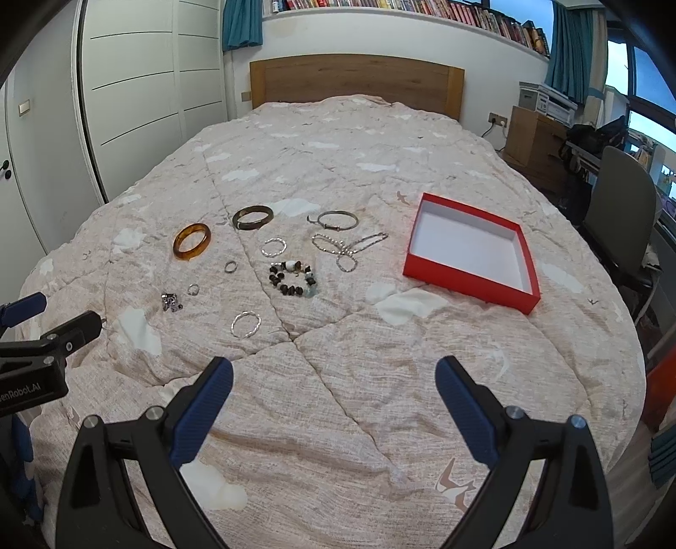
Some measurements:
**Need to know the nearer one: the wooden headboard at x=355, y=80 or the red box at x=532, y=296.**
red box

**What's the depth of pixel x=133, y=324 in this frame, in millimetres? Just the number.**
274

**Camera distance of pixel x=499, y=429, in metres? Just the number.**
0.057

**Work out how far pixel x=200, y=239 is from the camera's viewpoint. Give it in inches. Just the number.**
15.8

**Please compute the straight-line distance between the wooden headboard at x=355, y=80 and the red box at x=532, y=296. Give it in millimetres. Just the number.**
1847

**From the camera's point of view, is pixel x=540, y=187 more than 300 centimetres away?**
no

